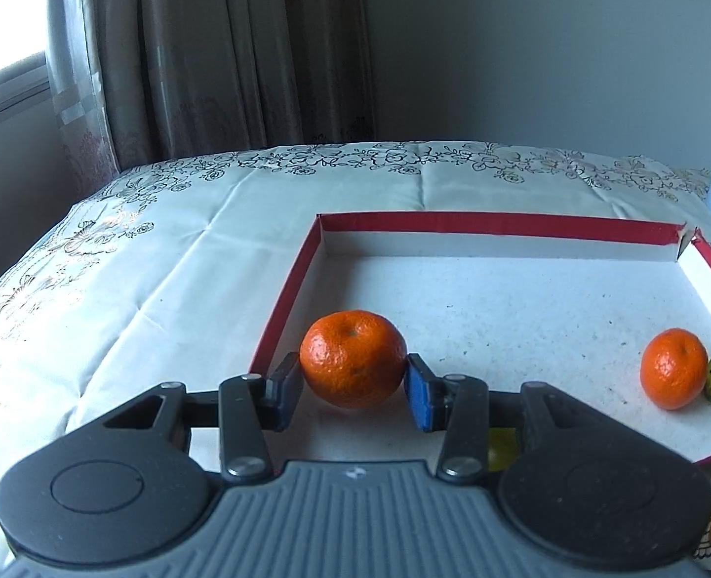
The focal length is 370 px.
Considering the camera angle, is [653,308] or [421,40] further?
[421,40]

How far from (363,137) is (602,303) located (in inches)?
44.45

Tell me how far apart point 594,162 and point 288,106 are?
683 millimetres

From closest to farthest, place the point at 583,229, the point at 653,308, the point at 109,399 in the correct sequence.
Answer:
1. the point at 109,399
2. the point at 653,308
3. the point at 583,229

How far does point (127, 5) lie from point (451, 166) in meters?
0.61

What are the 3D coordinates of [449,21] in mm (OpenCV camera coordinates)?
(272, -765, 833)

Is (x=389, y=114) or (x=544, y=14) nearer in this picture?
(x=544, y=14)

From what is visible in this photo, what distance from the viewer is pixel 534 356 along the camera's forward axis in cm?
18.7

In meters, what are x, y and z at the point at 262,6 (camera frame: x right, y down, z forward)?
(-0.208, -0.624, 0.623)

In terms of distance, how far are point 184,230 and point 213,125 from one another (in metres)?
0.44

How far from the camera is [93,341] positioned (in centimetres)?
21.6

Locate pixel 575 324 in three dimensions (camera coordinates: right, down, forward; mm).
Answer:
(137, 24, 200)

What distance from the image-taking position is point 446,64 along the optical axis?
923 millimetres

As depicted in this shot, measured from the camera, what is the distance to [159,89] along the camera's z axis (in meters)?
0.51

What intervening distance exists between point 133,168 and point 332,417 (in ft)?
1.91

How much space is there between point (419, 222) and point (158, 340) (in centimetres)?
19.6

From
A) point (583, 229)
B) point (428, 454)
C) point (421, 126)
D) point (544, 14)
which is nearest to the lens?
point (428, 454)

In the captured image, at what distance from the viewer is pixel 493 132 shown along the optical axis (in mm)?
979

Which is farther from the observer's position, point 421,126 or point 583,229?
point 421,126

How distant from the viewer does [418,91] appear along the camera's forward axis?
1.02 metres

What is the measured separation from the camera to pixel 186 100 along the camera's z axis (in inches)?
22.39

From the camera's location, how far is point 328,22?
2.801 feet

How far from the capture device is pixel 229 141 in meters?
0.70
